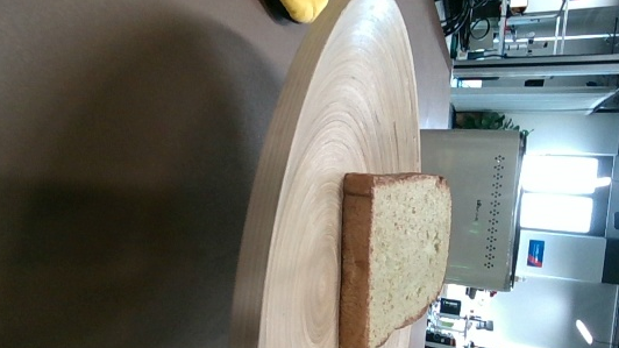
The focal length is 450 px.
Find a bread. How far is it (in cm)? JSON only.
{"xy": [396, 222], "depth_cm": 26.2}
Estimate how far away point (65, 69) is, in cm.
15.5
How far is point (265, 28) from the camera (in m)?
0.28
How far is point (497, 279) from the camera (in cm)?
67.7
